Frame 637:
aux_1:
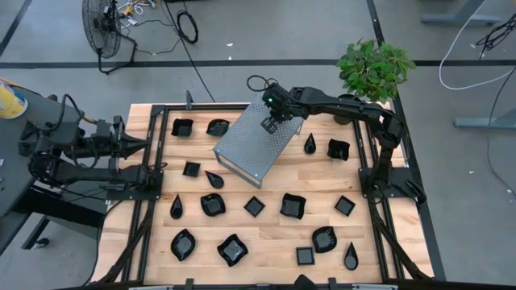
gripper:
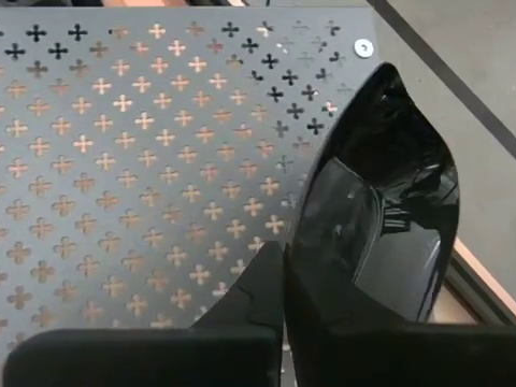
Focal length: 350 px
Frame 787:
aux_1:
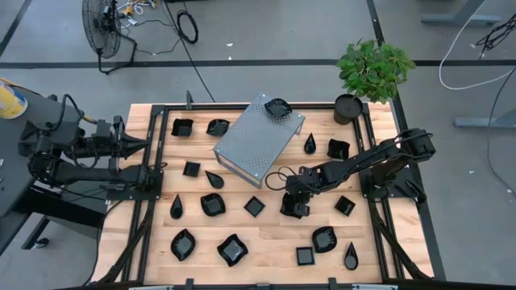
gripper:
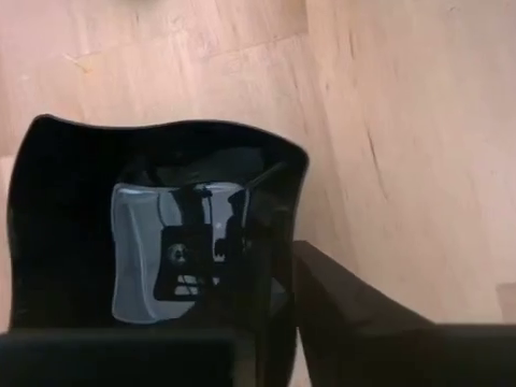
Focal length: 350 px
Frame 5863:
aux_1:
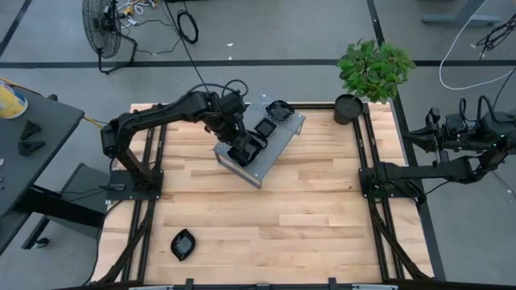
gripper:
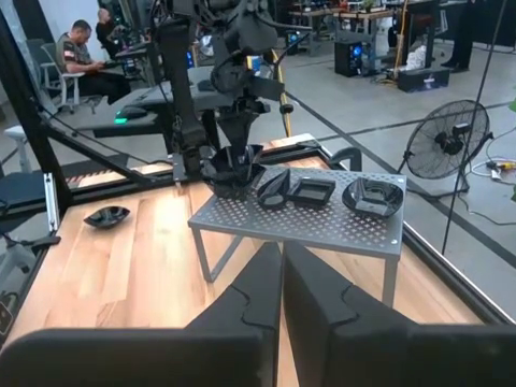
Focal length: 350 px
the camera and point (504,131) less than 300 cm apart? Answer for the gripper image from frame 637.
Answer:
yes
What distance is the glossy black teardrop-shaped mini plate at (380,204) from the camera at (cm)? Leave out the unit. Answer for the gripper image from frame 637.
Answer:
12.3
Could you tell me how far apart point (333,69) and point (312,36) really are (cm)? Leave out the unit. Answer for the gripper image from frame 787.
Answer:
1.5
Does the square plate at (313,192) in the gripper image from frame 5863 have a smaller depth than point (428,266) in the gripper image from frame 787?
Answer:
no
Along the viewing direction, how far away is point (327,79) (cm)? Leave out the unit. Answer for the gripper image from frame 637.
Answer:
15.7
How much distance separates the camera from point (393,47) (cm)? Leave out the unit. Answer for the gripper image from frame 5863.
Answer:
471.9
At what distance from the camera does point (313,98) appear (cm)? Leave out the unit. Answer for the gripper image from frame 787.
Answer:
13.0
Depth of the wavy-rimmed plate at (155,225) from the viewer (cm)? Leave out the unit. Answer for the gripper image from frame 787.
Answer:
11.4
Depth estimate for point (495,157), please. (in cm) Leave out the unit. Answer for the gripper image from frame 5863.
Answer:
258.6
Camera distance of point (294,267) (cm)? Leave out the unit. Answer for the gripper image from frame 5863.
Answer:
8.5
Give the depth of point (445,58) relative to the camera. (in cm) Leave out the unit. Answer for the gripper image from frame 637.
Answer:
150.0
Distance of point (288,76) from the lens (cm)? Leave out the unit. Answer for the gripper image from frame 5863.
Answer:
527.3
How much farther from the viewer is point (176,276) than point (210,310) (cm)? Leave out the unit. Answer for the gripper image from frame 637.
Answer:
6.5
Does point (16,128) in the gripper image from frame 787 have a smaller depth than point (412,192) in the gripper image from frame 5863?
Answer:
yes
